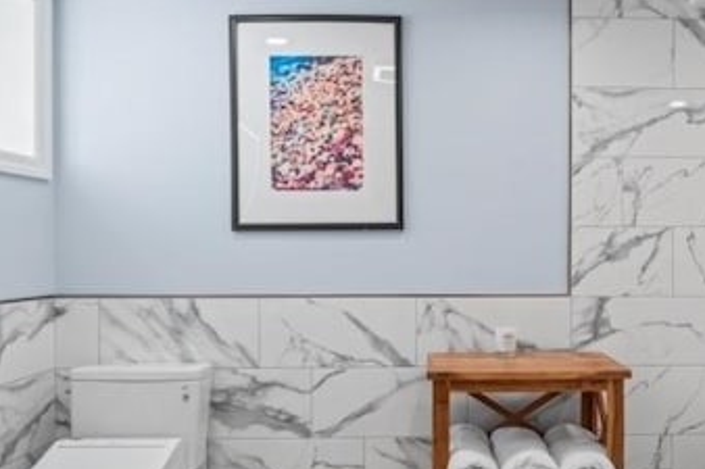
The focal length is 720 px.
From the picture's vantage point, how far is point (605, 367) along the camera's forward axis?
2234 millimetres

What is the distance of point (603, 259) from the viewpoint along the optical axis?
2649 millimetres

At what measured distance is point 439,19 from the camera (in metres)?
2.77

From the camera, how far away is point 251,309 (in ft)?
9.19

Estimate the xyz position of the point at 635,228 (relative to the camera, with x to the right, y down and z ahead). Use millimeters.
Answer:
(1092, -27, 2637)

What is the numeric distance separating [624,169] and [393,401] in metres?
1.26

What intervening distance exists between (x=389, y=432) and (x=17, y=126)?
5.74 ft

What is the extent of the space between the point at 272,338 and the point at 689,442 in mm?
1655

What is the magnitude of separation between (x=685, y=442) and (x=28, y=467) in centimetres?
241

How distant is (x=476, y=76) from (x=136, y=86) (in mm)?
1289

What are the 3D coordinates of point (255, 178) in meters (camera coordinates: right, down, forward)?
(-0.35, -0.21, 2.83)

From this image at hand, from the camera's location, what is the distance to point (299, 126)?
9.23 ft

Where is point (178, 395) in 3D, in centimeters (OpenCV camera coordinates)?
(-60, 57, 263)

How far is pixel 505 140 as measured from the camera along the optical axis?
2728 mm

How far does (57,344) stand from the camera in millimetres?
2890

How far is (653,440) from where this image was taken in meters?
2.57

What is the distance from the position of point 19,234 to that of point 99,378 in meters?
0.57

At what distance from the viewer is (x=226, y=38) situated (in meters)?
2.87
